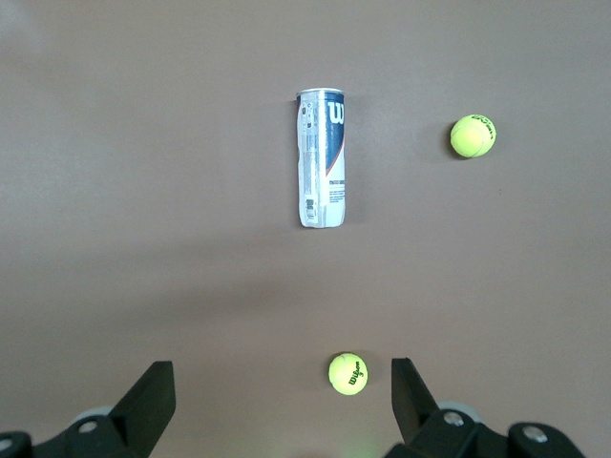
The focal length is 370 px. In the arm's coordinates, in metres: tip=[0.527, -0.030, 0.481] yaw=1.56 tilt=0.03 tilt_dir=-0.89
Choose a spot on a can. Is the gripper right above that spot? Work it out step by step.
Can: at (321, 171)
Where the gripper would land: (304, 227)
Gap right in the picture ≈ 0.028 m
Gap up in the picture ≈ 0.096 m
Picture right, in the arm's axes = (cos(yaw), sin(yaw)) = (cos(1.56), sin(1.56)) = (0.011, 1.000)
Picture up, in the arm's axes = (-sin(yaw), cos(yaw)) = (-1.000, 0.011)
Move = gap right × picture right + gap up × picture up = 0.028 × (0.011, 1.000) + 0.096 × (-1.000, 0.011) = (-0.096, 0.029) m
Target = tip + move = (0.527, -0.030) + (-0.096, 0.029) = (0.431, -0.001) m
Distance to move = √((-0.096)² + 0.029²) = 0.100 m
Lined up (within 0.02 m)? 0.100 ≥ 0.02, so no
